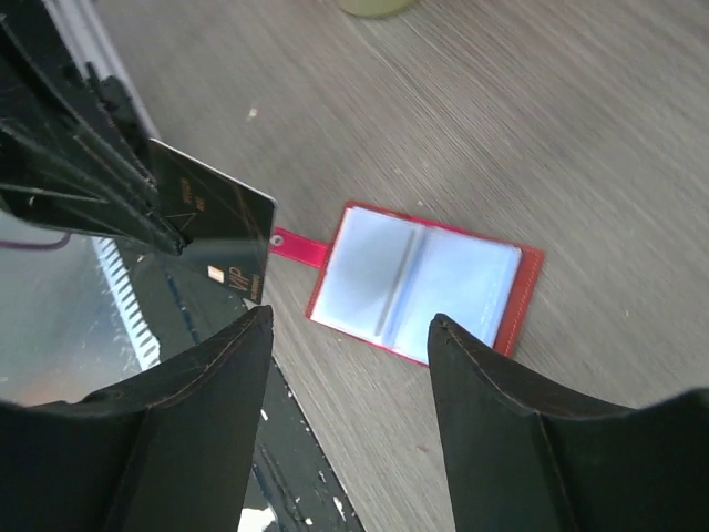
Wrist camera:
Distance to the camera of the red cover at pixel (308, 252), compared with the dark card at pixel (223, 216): farther.
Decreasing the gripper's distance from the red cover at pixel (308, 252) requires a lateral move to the left.
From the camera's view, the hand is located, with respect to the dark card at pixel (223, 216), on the right.
